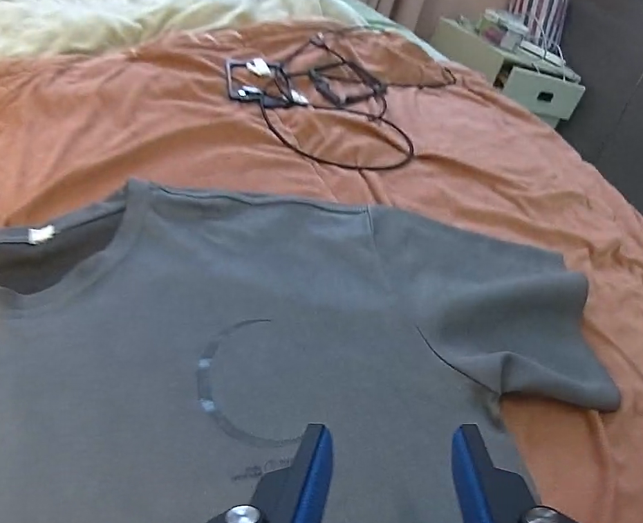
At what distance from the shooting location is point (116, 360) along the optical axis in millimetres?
237

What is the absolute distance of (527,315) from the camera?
29.9cm

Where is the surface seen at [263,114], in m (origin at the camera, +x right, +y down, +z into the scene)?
(-0.069, -0.166, 0.459)

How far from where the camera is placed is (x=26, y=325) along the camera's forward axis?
0.242 metres

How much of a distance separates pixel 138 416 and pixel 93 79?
18.49 inches

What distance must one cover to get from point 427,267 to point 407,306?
4.7cm

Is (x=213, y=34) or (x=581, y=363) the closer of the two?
(x=581, y=363)

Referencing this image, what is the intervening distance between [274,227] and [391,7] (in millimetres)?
1196

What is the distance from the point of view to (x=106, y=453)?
7.68 inches

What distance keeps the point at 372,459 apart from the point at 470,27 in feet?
4.618

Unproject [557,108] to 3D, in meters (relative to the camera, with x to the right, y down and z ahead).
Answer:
(0.744, -0.535, 1.181)

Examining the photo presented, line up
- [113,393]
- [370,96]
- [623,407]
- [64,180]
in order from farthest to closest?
1. [370,96]
2. [64,180]
3. [623,407]
4. [113,393]

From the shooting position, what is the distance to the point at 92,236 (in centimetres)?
30.3

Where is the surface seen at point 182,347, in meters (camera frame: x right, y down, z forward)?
(-0.087, 0.051, 0.251)

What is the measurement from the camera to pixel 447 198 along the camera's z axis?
404 millimetres

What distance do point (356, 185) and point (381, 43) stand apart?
1.235 feet

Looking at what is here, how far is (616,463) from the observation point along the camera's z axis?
0.734ft

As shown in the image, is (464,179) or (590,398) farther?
(464,179)

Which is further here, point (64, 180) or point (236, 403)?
point (64, 180)

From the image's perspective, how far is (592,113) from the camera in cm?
119.9

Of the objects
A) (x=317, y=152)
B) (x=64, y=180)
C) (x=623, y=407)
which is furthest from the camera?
(x=317, y=152)

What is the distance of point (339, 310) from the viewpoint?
11.24 inches

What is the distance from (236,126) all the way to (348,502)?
367 millimetres
